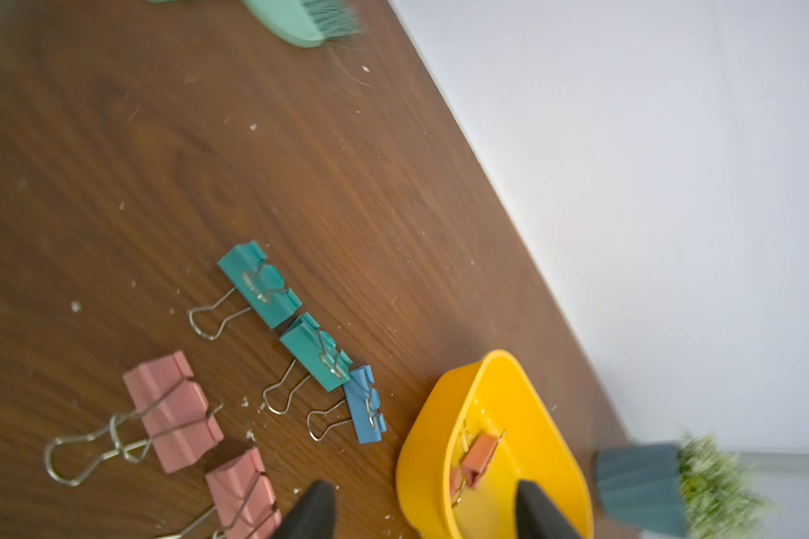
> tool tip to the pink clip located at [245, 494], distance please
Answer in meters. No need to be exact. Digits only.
0.13
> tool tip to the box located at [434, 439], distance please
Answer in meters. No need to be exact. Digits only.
0.15
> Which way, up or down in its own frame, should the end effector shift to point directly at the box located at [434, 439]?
down
